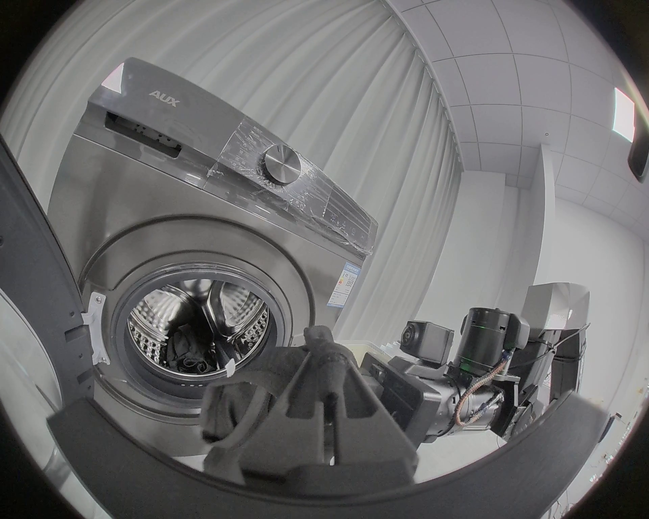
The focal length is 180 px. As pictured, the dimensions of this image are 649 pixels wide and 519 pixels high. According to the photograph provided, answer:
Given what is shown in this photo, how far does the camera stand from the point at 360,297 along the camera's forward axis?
1.203 meters

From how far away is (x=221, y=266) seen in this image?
0.242 meters

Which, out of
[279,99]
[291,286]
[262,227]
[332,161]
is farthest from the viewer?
[332,161]

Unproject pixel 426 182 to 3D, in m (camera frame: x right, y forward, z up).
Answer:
(0.987, 1.470, 0.736)

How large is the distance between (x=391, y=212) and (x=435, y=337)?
1.207m

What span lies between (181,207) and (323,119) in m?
0.803

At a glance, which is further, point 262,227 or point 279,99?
point 279,99

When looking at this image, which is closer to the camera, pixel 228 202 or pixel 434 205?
pixel 228 202

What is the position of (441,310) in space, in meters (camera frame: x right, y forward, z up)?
(1.606, 2.072, -0.699)

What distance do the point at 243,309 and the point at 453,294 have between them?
2.524 metres

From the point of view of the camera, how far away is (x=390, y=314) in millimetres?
1619

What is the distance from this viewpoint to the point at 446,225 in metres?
2.178

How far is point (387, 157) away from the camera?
101.5 cm

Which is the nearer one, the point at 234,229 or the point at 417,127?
the point at 234,229

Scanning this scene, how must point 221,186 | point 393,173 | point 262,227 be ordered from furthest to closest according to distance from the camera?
point 393,173
point 262,227
point 221,186

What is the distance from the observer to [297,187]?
0.883 feet

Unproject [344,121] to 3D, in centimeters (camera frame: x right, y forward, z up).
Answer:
(10.7, 75.7, 70.4)

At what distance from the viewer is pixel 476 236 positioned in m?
2.020

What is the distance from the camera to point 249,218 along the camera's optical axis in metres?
0.240

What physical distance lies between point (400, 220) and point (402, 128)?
0.712 metres

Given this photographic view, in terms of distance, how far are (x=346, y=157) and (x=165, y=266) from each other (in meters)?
0.883

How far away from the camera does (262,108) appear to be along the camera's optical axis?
538 mm

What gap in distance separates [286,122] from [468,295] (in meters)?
2.657
